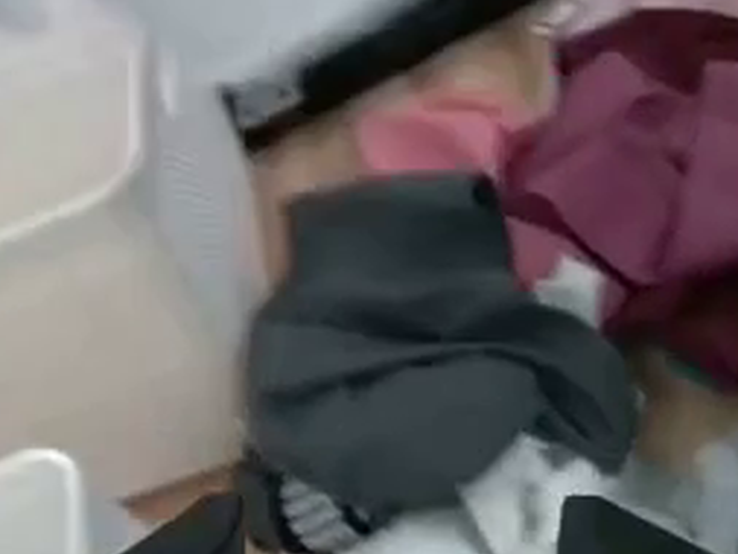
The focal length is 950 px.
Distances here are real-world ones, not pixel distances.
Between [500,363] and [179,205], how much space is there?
0.161 m

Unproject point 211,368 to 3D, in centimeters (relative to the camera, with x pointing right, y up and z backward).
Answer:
(-7.9, -4.6, -46.7)

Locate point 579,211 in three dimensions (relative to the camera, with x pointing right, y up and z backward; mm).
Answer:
(91, 28, -425)

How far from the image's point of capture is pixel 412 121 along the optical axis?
47.9 cm

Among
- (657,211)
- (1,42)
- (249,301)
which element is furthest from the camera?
(1,42)

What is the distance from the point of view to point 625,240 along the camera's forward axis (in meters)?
0.423

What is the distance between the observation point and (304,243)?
1.534 ft

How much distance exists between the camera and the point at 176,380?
0.467 m

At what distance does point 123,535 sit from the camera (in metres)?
0.288

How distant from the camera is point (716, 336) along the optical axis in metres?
0.402

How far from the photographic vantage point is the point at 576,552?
0.327ft

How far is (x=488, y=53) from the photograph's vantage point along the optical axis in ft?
2.191

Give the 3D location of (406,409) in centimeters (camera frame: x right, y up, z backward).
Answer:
(1.5, -5.6, -39.5)

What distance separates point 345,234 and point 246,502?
0.148m

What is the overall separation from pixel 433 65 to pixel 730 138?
0.275 m

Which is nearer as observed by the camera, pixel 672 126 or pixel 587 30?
pixel 672 126

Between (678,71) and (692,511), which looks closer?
(692,511)

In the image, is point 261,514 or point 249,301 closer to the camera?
point 261,514

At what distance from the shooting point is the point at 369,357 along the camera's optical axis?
418 millimetres

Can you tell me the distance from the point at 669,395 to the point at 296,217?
0.198 meters

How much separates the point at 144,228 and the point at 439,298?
13.1cm

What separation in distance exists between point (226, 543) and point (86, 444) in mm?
428

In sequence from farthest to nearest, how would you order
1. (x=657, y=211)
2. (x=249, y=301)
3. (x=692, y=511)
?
(x=249, y=301) > (x=657, y=211) > (x=692, y=511)
